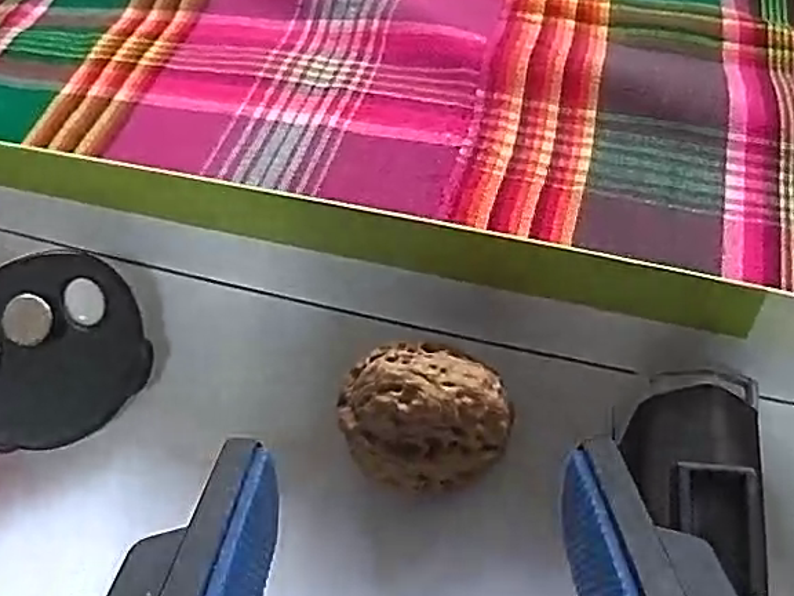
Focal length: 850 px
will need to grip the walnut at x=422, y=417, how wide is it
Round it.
3cm
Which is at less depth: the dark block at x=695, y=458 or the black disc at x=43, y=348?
the dark block
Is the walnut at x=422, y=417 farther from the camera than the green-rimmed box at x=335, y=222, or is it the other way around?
the green-rimmed box
